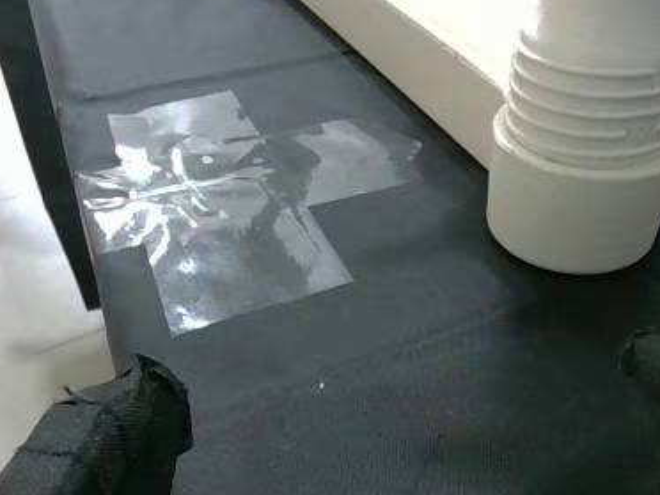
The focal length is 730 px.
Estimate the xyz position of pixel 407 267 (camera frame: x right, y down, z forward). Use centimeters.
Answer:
(2.4, 0.6, 21.8)

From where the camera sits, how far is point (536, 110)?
0.639ft

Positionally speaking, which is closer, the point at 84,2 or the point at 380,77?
the point at 380,77

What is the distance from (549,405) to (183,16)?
315 mm

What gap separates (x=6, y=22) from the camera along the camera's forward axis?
807mm

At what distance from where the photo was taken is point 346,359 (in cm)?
18.9

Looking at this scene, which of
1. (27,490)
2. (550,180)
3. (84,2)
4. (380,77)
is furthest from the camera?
(84,2)

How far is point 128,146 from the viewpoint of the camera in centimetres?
29.0

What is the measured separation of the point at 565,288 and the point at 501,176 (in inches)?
1.50

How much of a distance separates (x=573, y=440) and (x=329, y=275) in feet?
0.287

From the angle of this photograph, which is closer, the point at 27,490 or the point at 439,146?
the point at 27,490

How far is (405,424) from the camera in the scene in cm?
17.0

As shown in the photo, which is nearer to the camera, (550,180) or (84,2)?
(550,180)

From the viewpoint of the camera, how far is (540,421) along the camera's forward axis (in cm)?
16.8

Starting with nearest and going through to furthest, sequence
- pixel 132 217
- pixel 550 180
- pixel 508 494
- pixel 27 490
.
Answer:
pixel 27 490 → pixel 508 494 → pixel 550 180 → pixel 132 217

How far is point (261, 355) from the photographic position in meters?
0.193

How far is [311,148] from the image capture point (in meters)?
0.280

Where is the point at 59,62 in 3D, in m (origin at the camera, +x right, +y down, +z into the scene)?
(-0.132, -0.090, 0.366)

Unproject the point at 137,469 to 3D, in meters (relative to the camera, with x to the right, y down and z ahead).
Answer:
(-0.023, 0.026, 0.084)

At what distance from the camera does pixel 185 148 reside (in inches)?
11.27

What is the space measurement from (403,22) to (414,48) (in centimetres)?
1.3

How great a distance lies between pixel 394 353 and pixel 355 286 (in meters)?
0.030

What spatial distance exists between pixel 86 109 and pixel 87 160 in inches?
1.84
